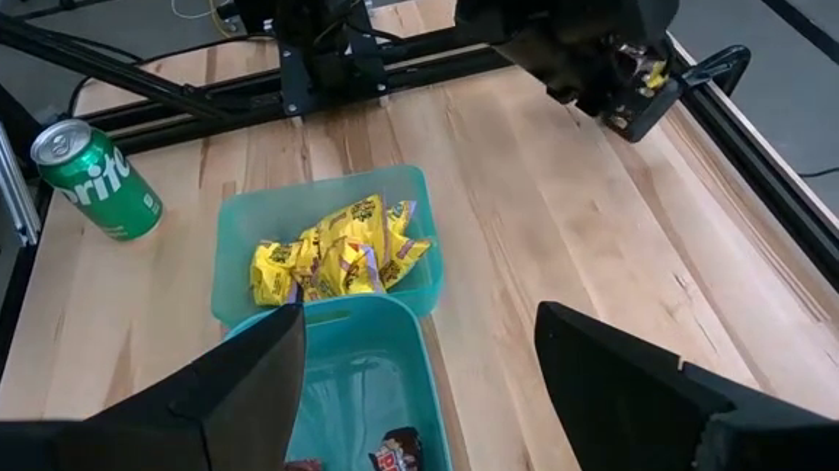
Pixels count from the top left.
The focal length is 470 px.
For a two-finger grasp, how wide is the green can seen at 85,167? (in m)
0.059 m
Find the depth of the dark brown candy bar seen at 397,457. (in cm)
33.8 cm
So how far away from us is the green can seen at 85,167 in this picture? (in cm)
41.7 cm
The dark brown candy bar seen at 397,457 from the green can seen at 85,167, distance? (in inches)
14.2 in
